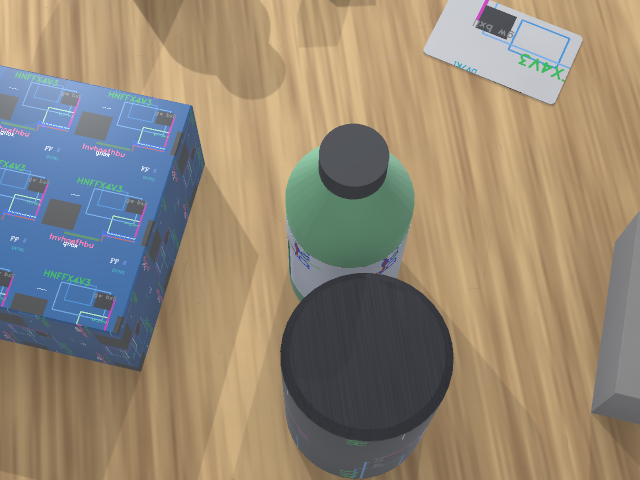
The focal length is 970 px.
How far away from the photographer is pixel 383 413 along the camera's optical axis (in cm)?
40.2

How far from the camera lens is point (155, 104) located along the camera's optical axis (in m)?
0.503

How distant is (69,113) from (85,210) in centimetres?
5.6

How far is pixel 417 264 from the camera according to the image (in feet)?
1.788

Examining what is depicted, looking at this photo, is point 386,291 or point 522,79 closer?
point 386,291

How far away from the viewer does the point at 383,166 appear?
411mm

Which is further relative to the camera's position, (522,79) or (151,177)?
(522,79)

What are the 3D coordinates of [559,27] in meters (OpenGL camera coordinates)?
(0.149, 0.132, -0.605)

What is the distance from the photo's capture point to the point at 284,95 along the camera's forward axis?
0.585m

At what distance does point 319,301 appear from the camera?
420mm

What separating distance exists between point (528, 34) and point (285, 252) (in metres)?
0.208

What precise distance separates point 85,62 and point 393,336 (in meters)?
0.290

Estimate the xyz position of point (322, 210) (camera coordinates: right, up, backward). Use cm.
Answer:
(0.1, 1.3, -43.2)

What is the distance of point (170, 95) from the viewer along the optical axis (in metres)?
0.584

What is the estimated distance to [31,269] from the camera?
1.536 ft

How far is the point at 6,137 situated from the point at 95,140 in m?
0.045

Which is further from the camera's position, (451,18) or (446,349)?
(451,18)
